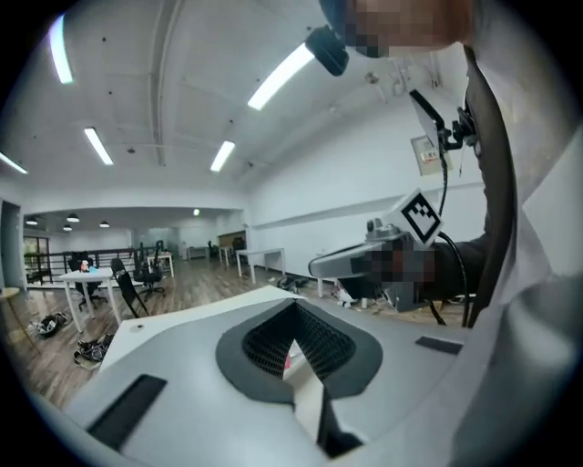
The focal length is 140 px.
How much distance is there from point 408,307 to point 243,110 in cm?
312.2

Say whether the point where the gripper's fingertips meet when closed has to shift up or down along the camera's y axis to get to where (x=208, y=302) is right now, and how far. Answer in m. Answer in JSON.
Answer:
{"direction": "down", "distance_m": 1.193}

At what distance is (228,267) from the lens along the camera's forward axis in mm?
4567

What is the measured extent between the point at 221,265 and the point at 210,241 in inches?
57.62

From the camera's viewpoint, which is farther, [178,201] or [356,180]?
[178,201]

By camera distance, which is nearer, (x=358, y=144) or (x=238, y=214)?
(x=358, y=144)

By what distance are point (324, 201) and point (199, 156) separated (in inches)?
136.18

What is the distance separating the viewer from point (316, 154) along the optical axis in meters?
2.561

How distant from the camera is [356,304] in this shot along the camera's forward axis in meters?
1.720

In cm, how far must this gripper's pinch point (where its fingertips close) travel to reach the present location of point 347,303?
199.4

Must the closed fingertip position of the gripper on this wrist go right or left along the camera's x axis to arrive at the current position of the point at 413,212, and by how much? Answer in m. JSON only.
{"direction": "right", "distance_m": 0.136}

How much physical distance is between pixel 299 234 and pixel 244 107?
2810 millimetres

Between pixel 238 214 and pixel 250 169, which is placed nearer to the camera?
pixel 250 169

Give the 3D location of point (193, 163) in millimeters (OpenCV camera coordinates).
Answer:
(-2902, -1934, 3243)

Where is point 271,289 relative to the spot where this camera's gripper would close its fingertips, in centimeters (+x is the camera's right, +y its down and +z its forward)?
(-13.6, 28.8, 64.6)

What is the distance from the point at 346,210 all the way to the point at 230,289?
9.143 ft

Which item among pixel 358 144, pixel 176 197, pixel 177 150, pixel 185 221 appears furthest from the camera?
pixel 185 221

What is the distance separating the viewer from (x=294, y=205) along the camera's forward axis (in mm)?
3097

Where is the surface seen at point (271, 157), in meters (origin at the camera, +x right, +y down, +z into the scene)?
(-0.574, -1.898, 3.306)

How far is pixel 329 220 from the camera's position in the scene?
2.571 m

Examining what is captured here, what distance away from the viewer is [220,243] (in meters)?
5.683

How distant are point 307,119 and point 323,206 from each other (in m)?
1.714

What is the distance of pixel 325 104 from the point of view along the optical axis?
6.103 ft

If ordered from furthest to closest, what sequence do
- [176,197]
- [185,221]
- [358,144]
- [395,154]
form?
1. [185,221]
2. [176,197]
3. [358,144]
4. [395,154]

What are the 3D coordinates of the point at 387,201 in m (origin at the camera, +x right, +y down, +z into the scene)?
(1.389, -0.439, 1.804)

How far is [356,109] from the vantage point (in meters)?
1.828

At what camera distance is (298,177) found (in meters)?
2.957
